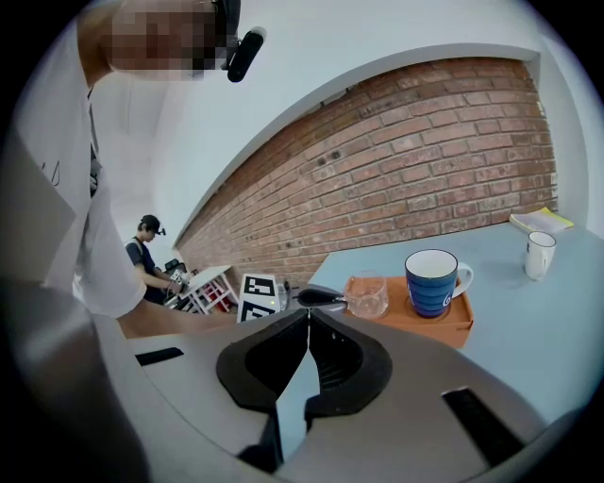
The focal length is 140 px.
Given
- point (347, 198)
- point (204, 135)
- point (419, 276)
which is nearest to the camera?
point (419, 276)

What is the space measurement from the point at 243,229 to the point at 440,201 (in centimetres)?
117.9

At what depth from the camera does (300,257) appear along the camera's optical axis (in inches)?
34.22

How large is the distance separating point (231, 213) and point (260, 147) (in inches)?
23.01

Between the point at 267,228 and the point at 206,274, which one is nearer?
the point at 267,228

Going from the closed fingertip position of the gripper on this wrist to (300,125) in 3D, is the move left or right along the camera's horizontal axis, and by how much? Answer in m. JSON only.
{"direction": "left", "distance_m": 0.031}

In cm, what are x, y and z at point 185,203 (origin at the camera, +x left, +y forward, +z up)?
(127.6, 118.1, 40.1)

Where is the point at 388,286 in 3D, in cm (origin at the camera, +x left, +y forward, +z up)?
(-17.1, 27.9, -9.6)

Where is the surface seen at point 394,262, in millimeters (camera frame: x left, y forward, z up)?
(-300, 454, -72)

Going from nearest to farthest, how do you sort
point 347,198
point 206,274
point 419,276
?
point 419,276 < point 347,198 < point 206,274

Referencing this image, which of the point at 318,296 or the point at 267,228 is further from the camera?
the point at 267,228

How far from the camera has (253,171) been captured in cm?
77.2

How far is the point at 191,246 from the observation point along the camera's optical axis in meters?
2.038

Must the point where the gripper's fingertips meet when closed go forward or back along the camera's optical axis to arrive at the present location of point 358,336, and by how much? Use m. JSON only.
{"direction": "back", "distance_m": 0.039}

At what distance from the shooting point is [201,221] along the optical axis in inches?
55.18

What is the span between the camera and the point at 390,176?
18.82 inches

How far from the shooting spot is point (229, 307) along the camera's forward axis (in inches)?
77.27

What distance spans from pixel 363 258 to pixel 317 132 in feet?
1.883

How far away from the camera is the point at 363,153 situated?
1.598ft

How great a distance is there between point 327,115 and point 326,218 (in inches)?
18.13

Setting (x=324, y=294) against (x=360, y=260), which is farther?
(x=360, y=260)

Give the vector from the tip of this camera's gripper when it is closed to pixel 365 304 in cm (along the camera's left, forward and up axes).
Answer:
(-10.6, 12.3, -5.6)

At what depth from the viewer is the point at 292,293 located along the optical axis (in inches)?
10.43

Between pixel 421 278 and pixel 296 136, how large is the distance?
2.333 ft

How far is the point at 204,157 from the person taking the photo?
29.43 inches

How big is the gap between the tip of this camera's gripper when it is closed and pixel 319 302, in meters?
0.194

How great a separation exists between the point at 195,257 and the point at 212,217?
4.724ft
